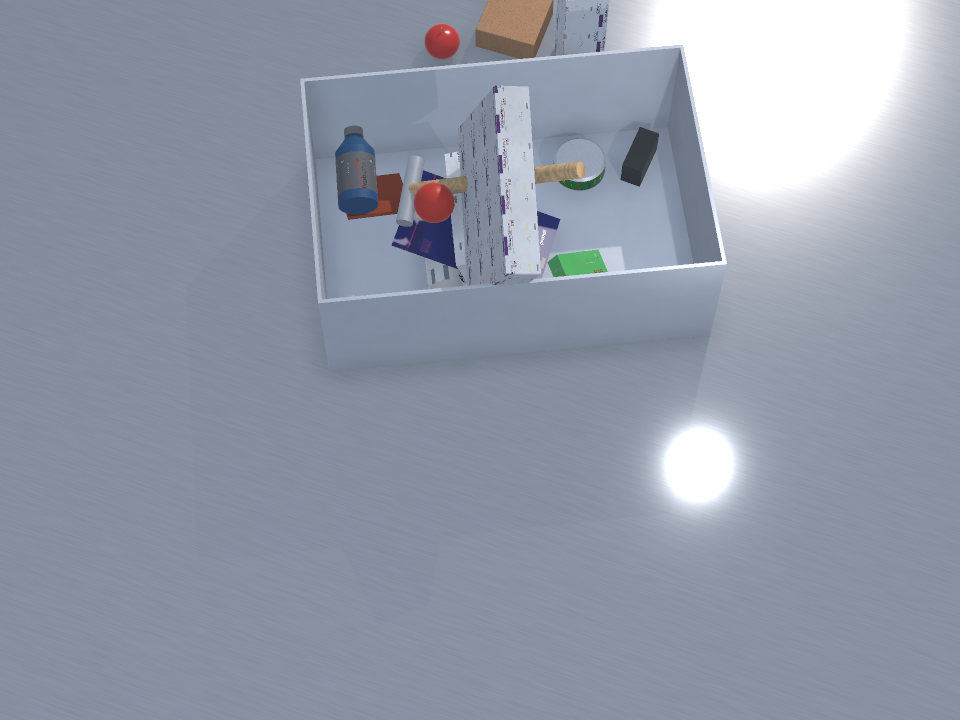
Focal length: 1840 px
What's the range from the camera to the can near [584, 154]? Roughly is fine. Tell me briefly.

3.0 meters.

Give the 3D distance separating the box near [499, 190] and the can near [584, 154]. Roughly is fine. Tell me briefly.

Straight line: 0.4 meters.

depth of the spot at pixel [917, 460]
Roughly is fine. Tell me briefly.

Around 2.8 meters.

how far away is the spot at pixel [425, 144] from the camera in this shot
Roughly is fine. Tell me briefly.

That's 3.0 meters.

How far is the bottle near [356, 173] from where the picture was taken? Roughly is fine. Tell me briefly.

Estimated at 2.8 meters.

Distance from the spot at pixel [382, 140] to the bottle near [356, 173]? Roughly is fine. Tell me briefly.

Looks like 0.2 meters.

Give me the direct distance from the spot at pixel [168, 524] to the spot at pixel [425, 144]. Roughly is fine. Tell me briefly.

I'd say 0.8 meters.

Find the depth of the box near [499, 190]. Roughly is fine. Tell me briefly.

Depth: 2.6 meters.

